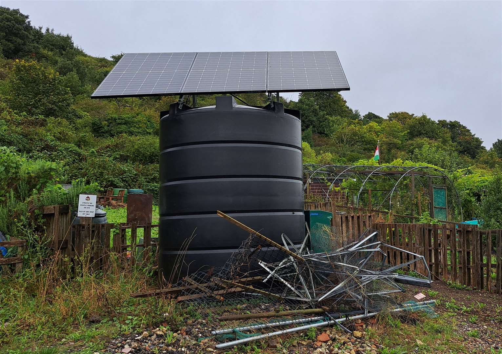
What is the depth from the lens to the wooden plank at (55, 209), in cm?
489.1
